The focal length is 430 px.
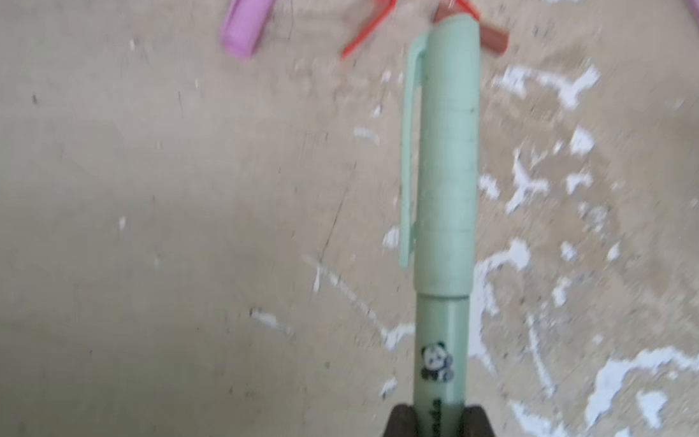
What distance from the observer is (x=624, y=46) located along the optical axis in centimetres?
23.1

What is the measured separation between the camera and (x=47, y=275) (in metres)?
0.187

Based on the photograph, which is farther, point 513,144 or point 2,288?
point 513,144

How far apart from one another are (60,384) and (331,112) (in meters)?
0.140

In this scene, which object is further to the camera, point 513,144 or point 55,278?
point 513,144

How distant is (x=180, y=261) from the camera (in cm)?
19.0

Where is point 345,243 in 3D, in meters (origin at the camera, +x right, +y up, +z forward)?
(0.000, -0.010, 0.195)

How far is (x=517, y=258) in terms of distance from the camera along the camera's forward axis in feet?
0.647

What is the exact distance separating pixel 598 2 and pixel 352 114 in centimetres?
17.5

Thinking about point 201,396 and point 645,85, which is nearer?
point 201,396

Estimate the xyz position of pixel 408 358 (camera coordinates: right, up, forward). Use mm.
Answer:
(27, -55, 185)

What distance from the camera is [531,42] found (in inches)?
8.92

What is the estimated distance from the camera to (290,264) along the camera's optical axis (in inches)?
7.54

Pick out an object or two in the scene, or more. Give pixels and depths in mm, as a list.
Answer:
- pale green pen [440,343]: 88 mm

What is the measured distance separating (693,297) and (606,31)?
154mm

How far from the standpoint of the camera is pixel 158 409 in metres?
0.178

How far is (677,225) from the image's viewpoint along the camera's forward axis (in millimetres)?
206

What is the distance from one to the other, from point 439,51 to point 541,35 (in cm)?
18.2
